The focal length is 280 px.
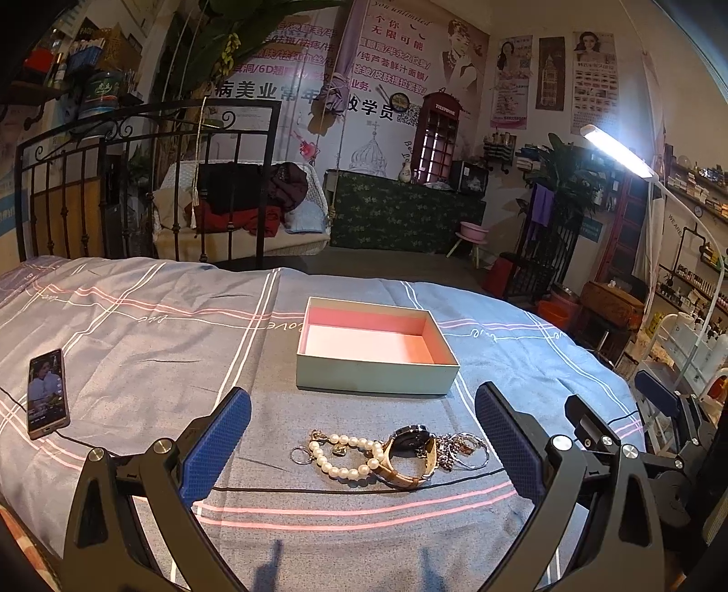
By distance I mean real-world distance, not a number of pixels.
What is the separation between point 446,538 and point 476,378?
0.260 m

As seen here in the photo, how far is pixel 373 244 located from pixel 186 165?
75.06 inches

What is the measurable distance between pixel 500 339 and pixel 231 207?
0.977 m

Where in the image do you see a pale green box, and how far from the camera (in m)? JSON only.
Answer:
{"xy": [376, 370], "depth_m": 0.321}

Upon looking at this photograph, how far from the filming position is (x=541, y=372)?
428 millimetres

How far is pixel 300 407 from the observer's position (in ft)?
0.957

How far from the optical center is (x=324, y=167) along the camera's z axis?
2624mm

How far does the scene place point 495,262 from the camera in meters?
2.193

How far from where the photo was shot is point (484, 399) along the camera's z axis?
97mm

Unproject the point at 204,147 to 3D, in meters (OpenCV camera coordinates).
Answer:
(-1.482, -1.486, 1.978)

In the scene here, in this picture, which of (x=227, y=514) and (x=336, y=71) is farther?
(x=336, y=71)

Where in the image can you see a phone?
(46, 391)

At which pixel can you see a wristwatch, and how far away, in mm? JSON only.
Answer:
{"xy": [411, 443], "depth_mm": 253}

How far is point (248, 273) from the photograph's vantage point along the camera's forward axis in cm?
60.6

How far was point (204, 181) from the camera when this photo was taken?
1.417 metres

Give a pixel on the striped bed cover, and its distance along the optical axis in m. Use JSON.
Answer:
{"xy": [137, 341], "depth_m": 0.323}

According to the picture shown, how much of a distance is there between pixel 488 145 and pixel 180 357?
12.211 ft

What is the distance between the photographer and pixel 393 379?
329 mm

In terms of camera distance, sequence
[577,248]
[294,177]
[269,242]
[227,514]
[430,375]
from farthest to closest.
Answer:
1. [577,248]
2. [294,177]
3. [269,242]
4. [430,375]
5. [227,514]

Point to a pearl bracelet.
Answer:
(348, 471)

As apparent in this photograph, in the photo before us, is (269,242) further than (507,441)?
Yes

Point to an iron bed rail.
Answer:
(137,182)

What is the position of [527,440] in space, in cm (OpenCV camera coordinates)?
(5.0, 4.0, 6.7)
